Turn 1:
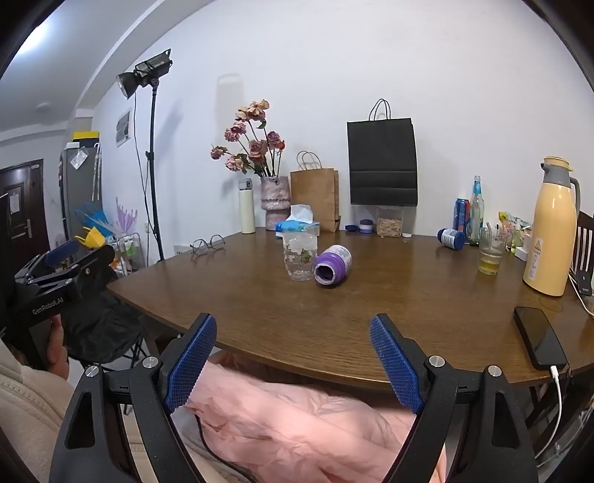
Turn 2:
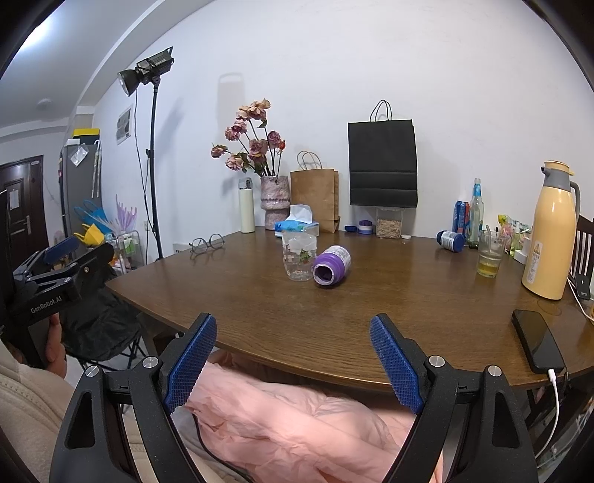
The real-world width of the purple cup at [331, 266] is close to 6.7 cm.
